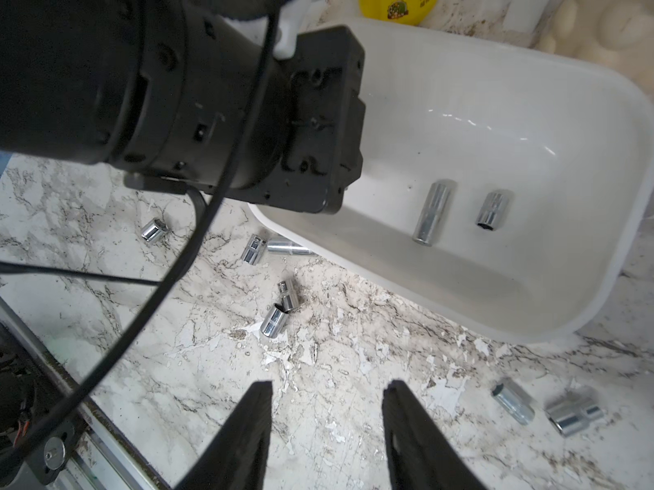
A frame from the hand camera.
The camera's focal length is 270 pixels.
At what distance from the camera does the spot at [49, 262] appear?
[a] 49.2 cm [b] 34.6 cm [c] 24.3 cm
b

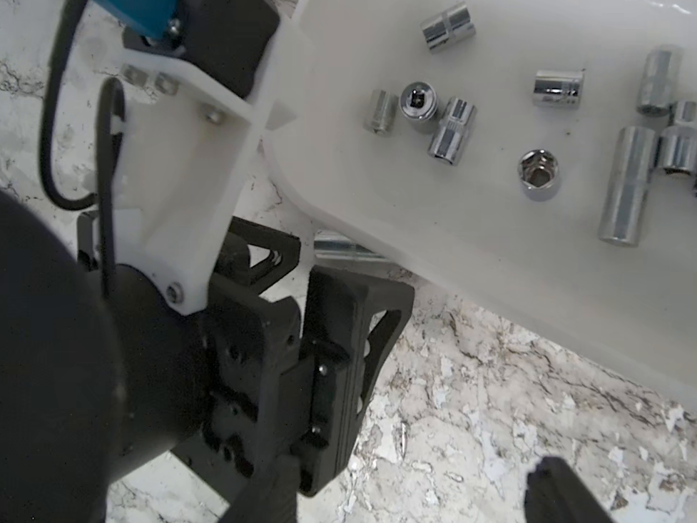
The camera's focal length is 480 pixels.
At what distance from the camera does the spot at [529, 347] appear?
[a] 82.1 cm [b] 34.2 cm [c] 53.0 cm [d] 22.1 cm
d

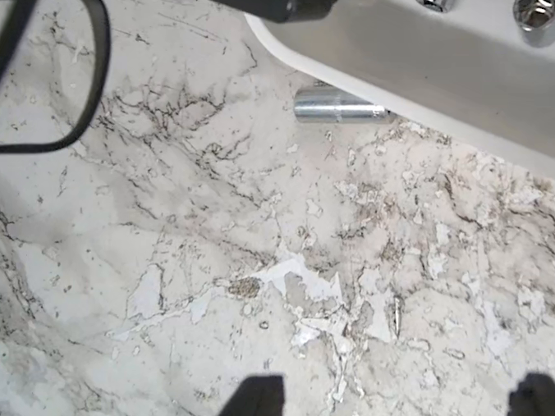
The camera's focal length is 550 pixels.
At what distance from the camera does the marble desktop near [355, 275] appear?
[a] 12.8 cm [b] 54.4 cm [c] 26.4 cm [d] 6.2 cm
c

